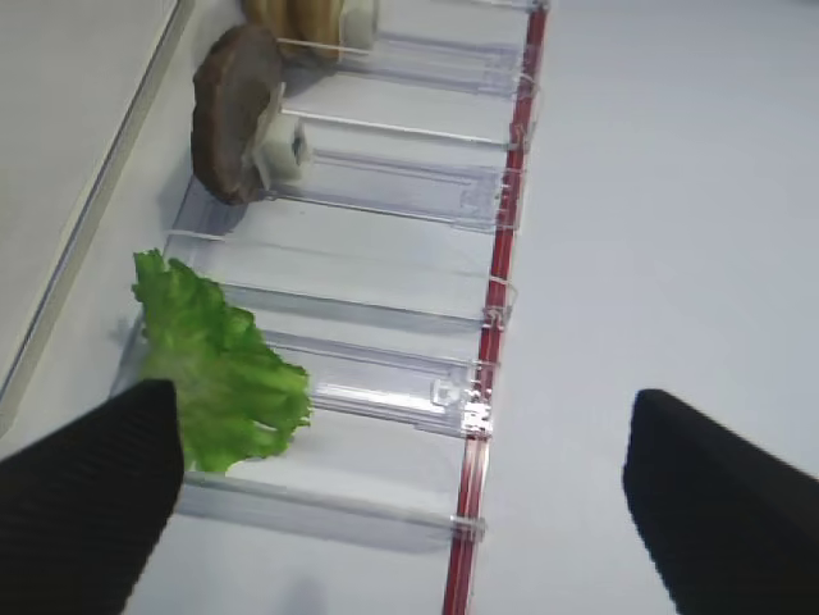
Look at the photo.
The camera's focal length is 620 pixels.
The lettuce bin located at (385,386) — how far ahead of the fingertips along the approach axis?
174 mm
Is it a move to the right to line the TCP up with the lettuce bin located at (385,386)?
No
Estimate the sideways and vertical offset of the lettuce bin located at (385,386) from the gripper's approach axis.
12 mm to the left and 96 mm down
